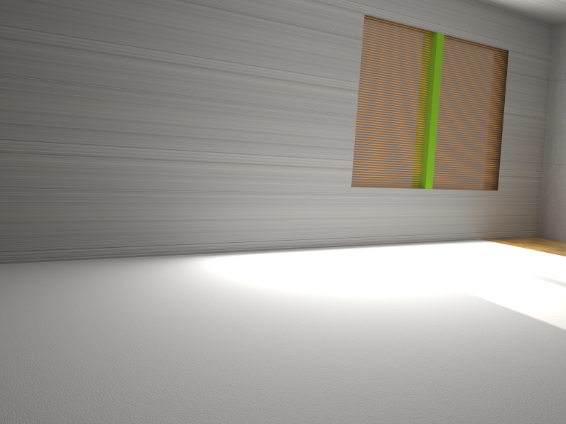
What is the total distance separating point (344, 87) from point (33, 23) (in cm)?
336

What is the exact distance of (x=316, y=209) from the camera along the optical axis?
6776 millimetres

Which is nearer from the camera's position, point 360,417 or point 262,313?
point 360,417

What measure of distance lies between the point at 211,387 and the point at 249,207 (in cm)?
346

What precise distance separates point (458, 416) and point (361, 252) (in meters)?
4.01

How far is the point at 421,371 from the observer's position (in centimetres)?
334

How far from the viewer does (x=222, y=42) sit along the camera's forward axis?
577 centimetres

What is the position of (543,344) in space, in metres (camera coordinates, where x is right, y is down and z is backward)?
(1.58, 0.79, -4.02)

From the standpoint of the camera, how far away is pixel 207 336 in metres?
3.57

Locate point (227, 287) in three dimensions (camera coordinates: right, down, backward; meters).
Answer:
(-0.41, 0.56, -4.72)

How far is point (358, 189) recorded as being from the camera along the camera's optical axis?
7.13 metres

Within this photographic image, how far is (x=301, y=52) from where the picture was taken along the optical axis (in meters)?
6.37

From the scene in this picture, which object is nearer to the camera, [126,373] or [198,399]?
[198,399]

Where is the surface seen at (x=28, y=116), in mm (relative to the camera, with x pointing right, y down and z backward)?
(-1989, -740, -4789)

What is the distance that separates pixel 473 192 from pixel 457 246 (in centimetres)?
97

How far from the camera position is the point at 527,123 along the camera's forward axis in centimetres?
907

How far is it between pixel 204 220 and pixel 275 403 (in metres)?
3.31

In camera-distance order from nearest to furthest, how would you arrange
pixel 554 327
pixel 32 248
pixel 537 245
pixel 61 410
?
1. pixel 61 410
2. pixel 554 327
3. pixel 32 248
4. pixel 537 245

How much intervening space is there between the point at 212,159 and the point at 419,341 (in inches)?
110

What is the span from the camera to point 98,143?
5174 millimetres

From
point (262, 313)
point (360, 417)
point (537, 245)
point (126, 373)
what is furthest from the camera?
point (537, 245)

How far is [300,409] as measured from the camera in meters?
2.74

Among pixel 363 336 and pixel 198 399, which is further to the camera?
pixel 363 336
